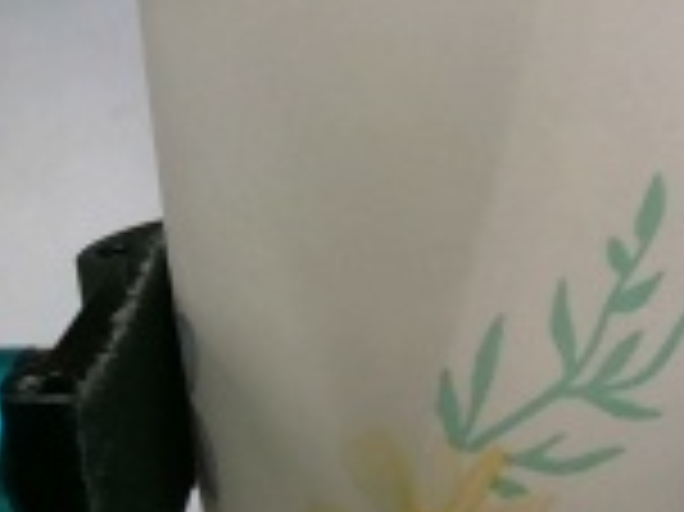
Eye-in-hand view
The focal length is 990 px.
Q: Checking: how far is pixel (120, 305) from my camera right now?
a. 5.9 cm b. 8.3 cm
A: b
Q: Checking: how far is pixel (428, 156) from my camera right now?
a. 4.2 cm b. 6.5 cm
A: b
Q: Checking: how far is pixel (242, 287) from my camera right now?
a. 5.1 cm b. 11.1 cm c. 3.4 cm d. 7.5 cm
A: d
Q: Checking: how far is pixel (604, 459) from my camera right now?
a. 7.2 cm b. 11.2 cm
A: a
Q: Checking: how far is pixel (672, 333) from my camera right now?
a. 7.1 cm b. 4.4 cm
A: a
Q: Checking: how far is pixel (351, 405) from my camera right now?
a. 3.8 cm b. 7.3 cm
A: b
